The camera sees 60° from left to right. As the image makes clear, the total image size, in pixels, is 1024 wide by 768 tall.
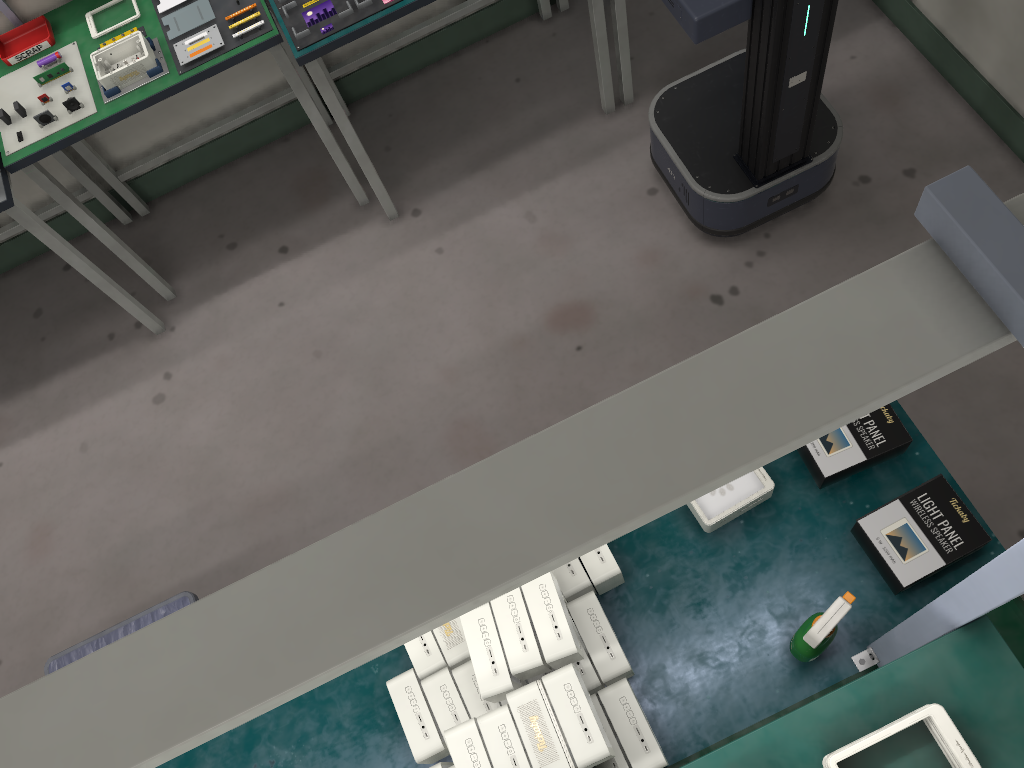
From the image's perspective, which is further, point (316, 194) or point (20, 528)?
point (316, 194)

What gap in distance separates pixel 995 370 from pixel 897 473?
3.367ft

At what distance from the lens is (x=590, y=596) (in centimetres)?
154.7

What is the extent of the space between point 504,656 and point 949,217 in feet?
3.291

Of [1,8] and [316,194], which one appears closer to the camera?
[1,8]

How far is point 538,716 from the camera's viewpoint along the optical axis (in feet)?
4.536

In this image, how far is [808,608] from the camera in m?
1.576

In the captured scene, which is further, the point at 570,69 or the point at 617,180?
the point at 570,69

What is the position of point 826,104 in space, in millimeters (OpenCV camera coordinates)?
(915, -813, 2577)

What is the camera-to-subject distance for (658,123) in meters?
2.659

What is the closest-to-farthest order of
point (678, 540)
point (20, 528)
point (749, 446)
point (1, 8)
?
point (749, 446)
point (678, 540)
point (1, 8)
point (20, 528)

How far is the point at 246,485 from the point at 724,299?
1.561 metres

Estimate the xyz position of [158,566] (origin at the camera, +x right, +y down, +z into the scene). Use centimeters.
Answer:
(-106.2, 54.8, 266.2)

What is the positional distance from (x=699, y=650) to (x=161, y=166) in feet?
8.339

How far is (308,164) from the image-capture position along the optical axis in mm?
3175

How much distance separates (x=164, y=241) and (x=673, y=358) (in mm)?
1848

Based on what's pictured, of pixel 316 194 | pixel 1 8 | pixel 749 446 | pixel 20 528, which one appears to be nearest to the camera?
pixel 749 446

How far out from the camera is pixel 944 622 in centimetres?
110.8

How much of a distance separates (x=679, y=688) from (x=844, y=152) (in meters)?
1.919

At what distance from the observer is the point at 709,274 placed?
2710mm

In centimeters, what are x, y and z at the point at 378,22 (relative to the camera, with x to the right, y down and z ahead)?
(-34.5, -93.3, 228.7)

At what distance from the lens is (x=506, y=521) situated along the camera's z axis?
0.690 m

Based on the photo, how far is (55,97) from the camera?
237.5cm
